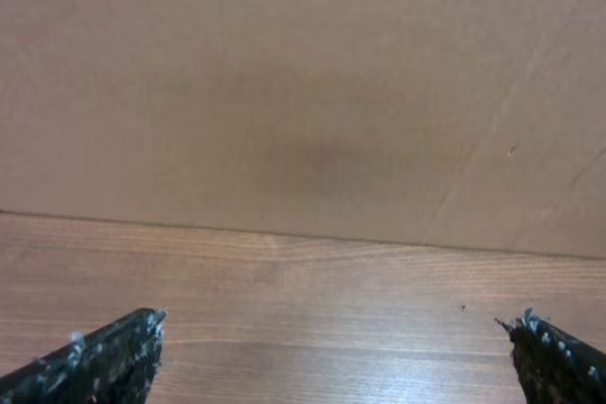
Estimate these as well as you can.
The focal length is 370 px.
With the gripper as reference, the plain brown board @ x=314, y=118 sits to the left.
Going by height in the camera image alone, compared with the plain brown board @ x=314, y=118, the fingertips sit lower.
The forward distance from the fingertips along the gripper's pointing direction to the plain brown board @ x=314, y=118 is 31.1 cm.
